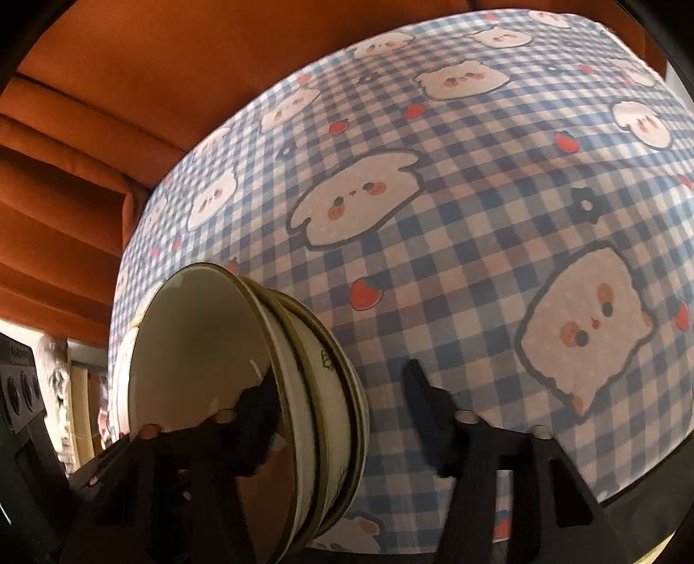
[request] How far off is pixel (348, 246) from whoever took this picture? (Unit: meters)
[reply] 0.186 meters from the camera.
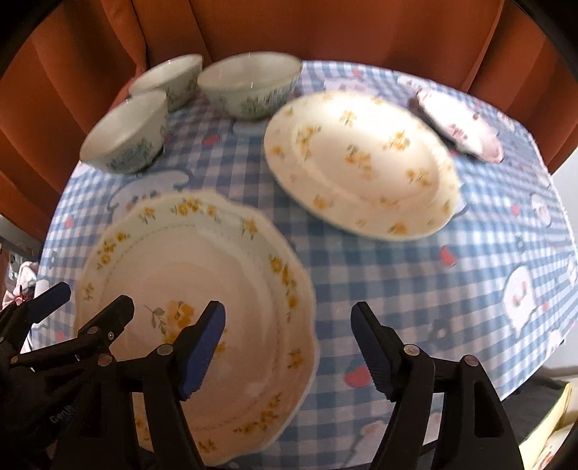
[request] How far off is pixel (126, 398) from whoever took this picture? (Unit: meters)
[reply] 0.055 meters from the camera.
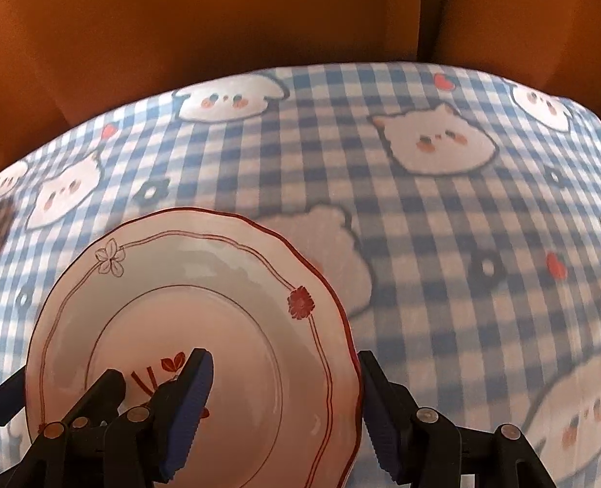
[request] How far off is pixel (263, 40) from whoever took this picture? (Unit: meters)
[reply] 0.234 meters from the camera.
